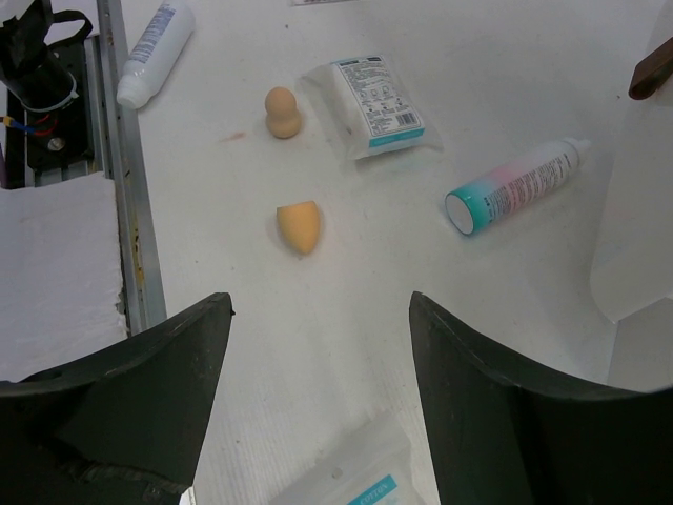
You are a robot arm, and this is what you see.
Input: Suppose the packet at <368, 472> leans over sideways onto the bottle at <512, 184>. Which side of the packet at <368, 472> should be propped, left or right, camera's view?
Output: right
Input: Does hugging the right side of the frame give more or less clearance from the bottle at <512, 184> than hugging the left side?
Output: less
